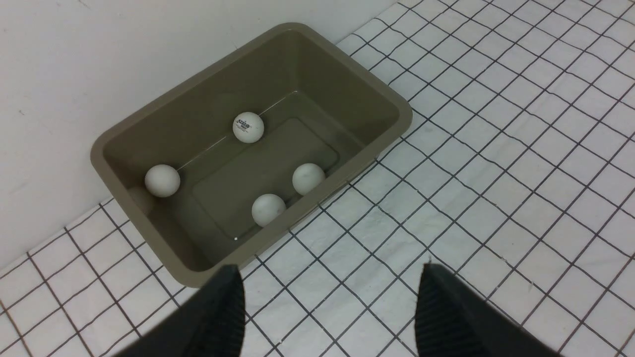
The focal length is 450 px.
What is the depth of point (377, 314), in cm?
46.8
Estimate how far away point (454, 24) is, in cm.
69.2
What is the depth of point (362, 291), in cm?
48.1
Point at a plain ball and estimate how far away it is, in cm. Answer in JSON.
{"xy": [161, 176], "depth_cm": 53.9}
